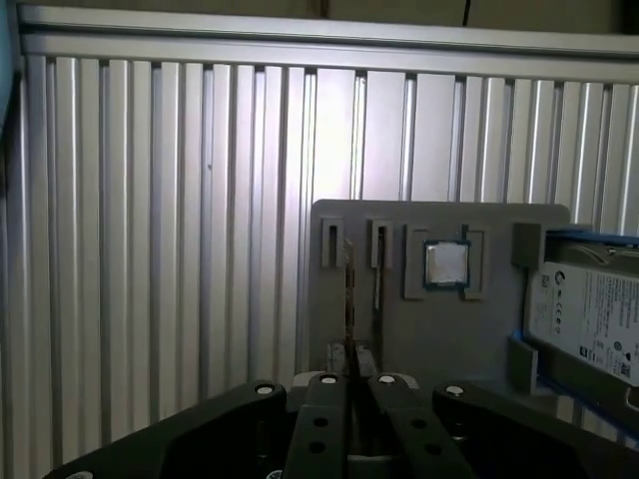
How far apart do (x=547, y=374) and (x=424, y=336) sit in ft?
0.29

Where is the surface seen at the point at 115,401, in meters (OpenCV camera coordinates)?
(-0.167, 0.128, 0.318)

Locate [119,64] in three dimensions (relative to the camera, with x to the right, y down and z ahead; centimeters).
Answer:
(-15.3, -13.7, 29.6)

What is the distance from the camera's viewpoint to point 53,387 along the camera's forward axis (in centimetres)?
31.6

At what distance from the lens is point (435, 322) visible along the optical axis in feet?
1.02

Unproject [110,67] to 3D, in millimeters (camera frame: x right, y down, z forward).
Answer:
(-160, -134, 297)

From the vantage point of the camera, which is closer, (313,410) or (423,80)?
(313,410)

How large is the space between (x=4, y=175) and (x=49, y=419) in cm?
19.8

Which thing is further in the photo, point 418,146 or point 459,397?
point 418,146

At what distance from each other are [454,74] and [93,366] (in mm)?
369

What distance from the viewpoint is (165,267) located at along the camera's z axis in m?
0.31

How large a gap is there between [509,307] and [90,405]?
0.35 meters

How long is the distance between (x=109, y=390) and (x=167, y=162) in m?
0.19

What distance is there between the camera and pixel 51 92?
297mm

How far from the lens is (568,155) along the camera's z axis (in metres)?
0.31

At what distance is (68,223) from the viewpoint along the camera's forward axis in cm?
30.5

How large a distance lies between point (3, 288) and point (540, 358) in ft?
1.36

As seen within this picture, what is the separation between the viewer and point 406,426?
0.09m

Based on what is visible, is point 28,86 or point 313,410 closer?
point 313,410

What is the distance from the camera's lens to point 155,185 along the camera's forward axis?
30.5 cm

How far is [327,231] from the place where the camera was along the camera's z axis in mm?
283
